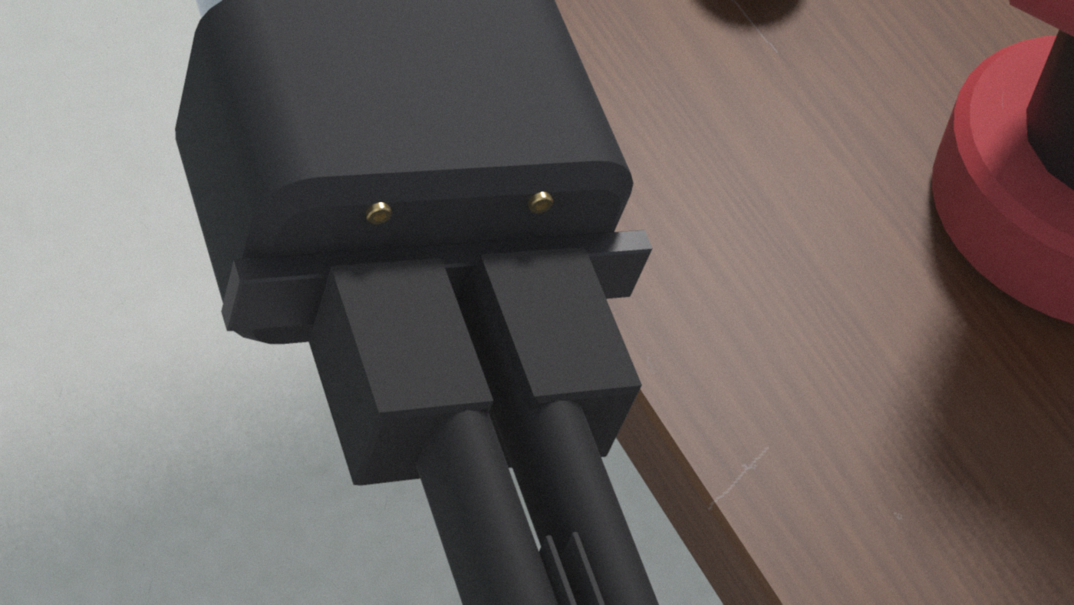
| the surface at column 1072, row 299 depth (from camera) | 66.8cm. |
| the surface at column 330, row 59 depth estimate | 43.4cm. |
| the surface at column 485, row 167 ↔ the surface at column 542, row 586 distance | 8.7cm. |
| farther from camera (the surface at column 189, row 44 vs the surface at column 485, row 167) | The surface at column 189, row 44. |
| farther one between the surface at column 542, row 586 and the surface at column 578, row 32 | The surface at column 578, row 32. |
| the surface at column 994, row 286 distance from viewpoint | 68.7cm. |
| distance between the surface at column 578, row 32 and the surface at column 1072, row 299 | 18.9cm. |
